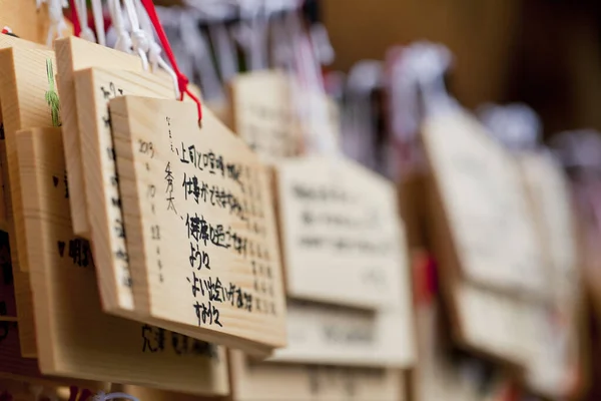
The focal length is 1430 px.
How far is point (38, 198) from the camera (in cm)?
53.1
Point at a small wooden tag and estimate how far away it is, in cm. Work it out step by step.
Location: (80, 299)
Edge pixels: (18, 134), (172, 389)
Span in the image = √((172 - 18)² + (389 - 134)²) = 298 px
Actual span ≈ 11.3 cm
Depth = focal length × actual span / span in the image = 1430 × 11.3 / 298 = 54.2 cm
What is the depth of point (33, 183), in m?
0.531
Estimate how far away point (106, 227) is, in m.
0.514
